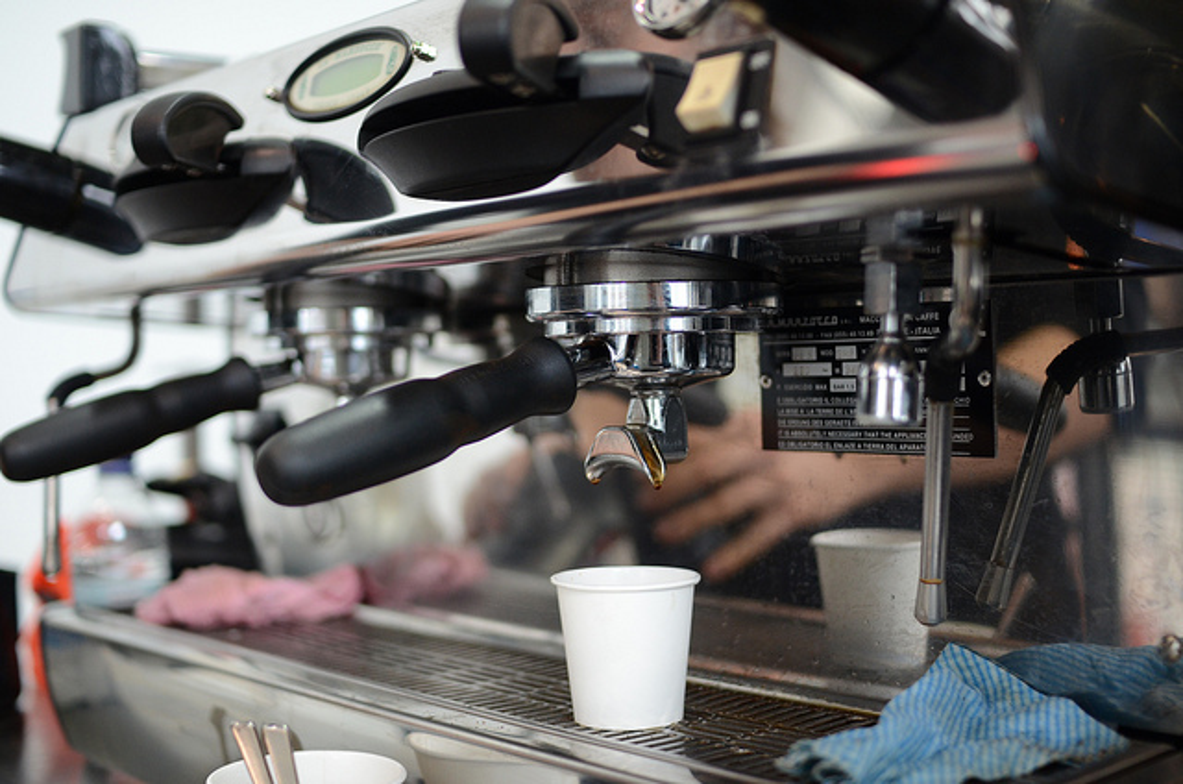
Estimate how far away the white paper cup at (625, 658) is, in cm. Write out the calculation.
Opposite edges: (625, 566), (625, 731)
Real span ≈ 8.6 cm
Span in the image = 731 - 566 = 165 px
Focal length ≈ 1100 px
Depth = focal length · real span / span in the image = 1100 · 8.6 / 165 = 57.3 cm
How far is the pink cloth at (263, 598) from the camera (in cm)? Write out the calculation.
Opposite edges: (140, 601), (361, 600)
Real span ≈ 18.1 cm
Span in the image = √((361 - 140)² + (601 - 600)²) = 221 px
Depth = focal length · real span / span in the image = 1100 · 18.1 / 221 = 90.1 cm
